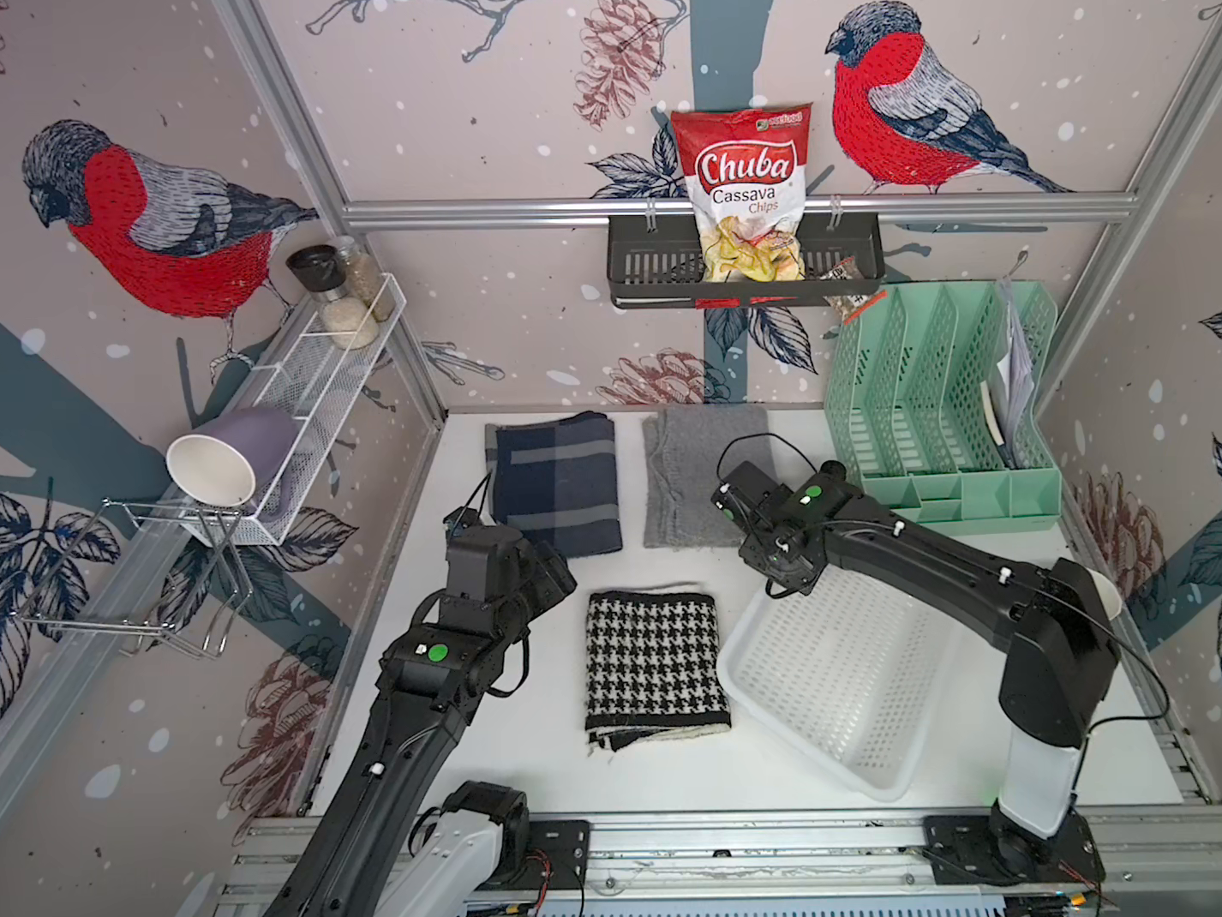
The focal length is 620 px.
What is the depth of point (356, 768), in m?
0.458
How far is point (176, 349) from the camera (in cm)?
69.4
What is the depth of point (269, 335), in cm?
83.1
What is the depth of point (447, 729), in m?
0.492
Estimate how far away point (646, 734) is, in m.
0.818
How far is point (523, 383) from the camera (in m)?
1.241
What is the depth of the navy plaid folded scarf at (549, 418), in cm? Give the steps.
Edges: (488, 422), (610, 413)
Real span ≈ 22.9 cm
Span in pixels = √((610 - 488)² + (422 - 413)²) = 122 px
Depth = focal length × real span / span in pixels = 620 × 22.9 / 122 = 116.4 cm
